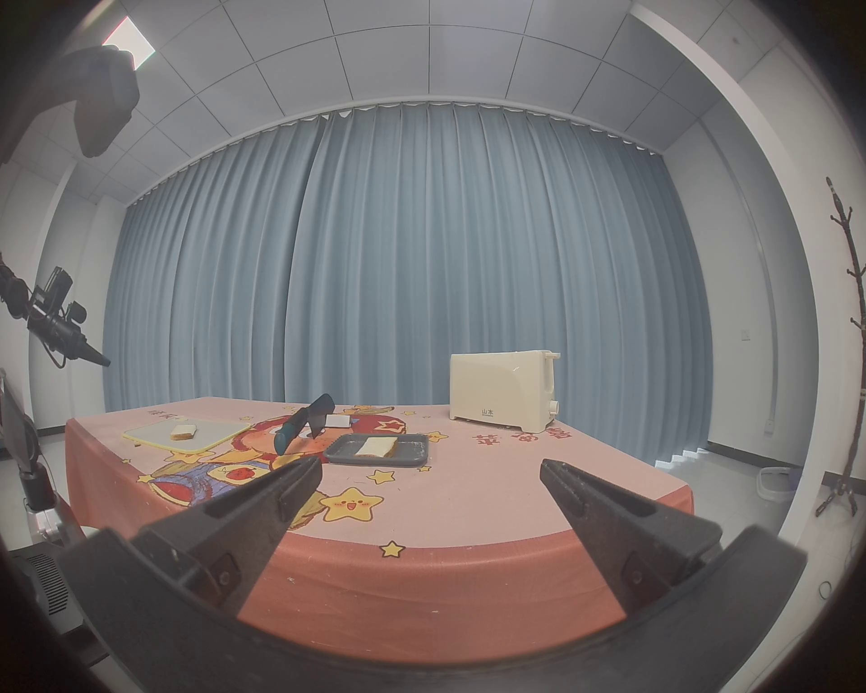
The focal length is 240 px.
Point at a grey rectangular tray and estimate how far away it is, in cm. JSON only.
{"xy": [413, 446], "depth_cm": 37.3}
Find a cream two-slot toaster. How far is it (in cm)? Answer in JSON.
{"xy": [506, 388], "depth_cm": 45.7}
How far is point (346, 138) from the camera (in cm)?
127.1
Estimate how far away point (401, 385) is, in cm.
121.8
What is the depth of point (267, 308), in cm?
122.1
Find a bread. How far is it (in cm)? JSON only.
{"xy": [380, 446], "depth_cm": 34.8}
